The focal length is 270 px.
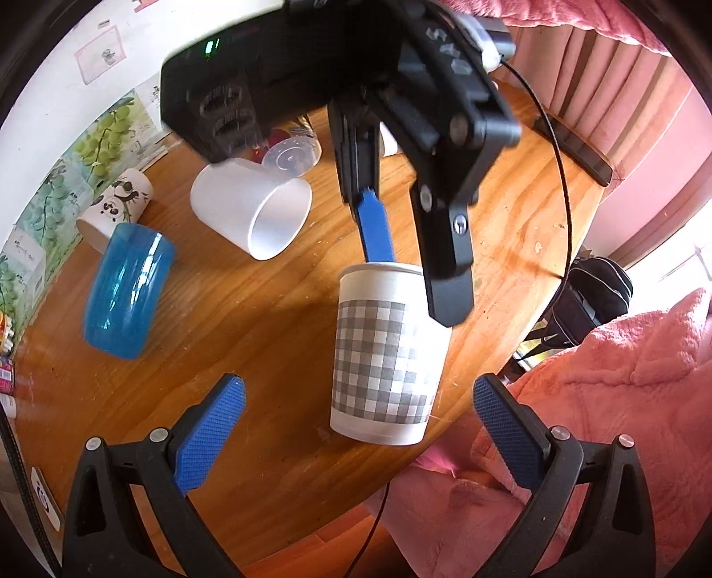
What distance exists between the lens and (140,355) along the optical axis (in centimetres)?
17.4

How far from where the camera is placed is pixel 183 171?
0.821ft

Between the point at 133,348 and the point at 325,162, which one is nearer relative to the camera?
the point at 133,348

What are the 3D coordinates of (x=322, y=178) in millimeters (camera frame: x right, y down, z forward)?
(-31, -110, 233)

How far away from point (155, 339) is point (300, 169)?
19.5 cm

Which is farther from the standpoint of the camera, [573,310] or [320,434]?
[573,310]

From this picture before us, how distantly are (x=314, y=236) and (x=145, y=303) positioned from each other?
14.5 centimetres

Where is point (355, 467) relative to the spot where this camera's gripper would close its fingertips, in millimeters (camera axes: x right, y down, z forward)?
(0, 74, 19)

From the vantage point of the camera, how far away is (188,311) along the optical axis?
188 millimetres

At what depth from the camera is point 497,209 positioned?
0.721 feet

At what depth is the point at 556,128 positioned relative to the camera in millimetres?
271

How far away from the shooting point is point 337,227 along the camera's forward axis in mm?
213

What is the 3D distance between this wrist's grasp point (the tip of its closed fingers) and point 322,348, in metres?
0.053

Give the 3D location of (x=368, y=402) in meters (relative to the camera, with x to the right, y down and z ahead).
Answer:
(0.006, 0.050, 0.123)

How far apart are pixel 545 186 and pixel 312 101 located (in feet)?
0.914

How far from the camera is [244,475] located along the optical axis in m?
0.145

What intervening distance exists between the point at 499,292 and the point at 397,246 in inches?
3.48

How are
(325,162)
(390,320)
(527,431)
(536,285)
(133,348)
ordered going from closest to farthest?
(527,431) → (390,320) → (133,348) → (536,285) → (325,162)

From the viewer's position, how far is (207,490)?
13.9 centimetres

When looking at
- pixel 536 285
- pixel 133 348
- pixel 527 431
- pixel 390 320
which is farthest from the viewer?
pixel 536 285

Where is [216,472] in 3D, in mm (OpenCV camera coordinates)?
(-99, 124, 145)

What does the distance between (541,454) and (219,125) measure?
0.474 ft

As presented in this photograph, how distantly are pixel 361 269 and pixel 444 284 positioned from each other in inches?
2.18

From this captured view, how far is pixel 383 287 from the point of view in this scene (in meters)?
0.127

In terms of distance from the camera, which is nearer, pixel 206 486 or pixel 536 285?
pixel 206 486

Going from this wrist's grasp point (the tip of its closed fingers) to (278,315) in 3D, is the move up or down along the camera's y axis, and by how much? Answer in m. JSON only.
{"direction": "up", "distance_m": 0.022}

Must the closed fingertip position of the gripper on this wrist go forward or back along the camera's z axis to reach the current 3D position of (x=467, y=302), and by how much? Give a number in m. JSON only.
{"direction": "back", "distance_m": 0.040}
